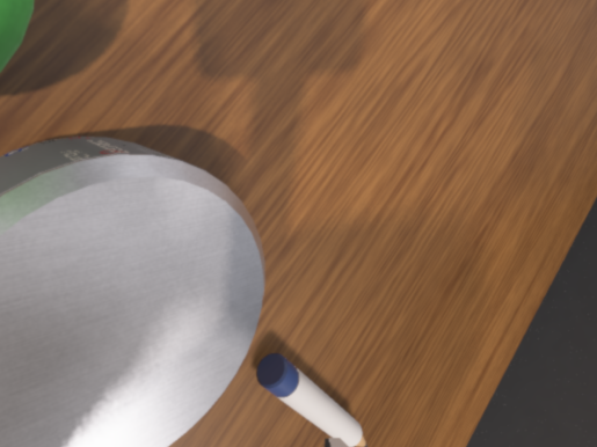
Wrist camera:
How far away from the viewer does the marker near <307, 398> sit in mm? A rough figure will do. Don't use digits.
One hundred ninety-three millimetres
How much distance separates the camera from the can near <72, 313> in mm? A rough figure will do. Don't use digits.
Eighty-three millimetres
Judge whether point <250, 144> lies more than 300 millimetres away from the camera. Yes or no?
No
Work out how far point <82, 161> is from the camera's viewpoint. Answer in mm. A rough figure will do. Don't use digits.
Eighty millimetres
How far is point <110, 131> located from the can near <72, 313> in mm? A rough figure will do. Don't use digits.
Fifty-two millimetres
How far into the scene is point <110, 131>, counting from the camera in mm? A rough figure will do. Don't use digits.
One hundred eleven millimetres
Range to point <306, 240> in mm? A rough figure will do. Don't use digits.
One hundred eighty-three millimetres
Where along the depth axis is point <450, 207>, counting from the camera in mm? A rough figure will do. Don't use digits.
Two hundred seventy-three millimetres
